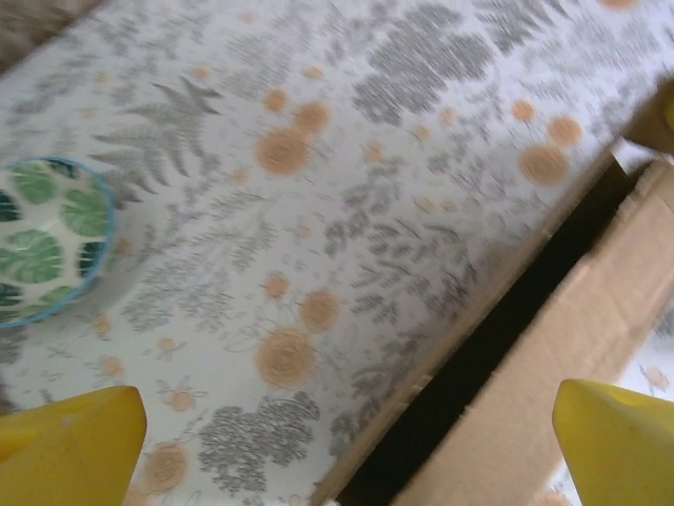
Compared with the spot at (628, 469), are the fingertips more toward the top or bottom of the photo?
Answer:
Top.
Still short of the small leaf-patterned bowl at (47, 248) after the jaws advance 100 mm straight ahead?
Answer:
Yep.
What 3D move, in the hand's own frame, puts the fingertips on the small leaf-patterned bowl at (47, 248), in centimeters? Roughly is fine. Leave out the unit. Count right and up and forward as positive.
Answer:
(-23, -6, 22)
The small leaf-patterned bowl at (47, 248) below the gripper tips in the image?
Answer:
Nope.
